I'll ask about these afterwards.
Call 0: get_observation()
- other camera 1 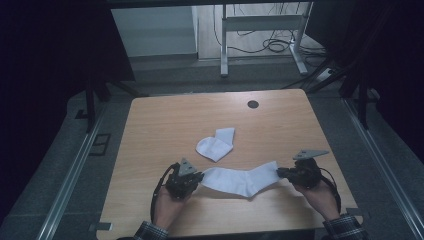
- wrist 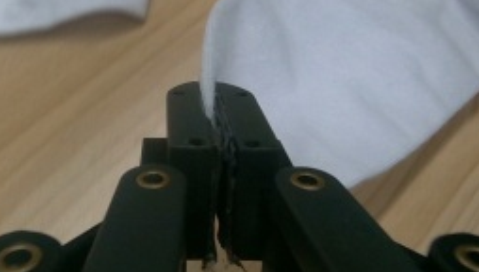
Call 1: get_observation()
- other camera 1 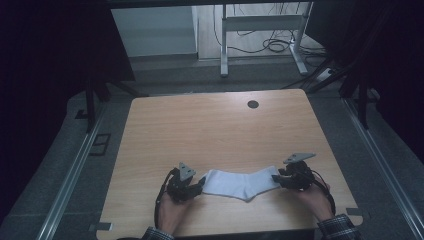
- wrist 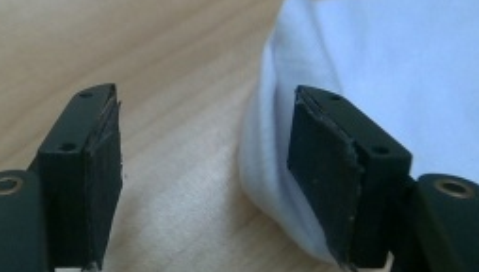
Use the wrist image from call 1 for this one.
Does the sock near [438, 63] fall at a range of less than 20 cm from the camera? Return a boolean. True
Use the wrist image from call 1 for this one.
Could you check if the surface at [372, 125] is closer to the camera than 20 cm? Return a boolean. True
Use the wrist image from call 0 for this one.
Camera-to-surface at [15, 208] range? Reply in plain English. The image puts the surface at [15, 208] at a depth of 14.2 cm.
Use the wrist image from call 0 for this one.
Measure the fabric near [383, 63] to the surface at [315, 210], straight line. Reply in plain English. A straight line from the fabric near [383, 63] to the surface at [315, 210] would be 13.3 cm long.
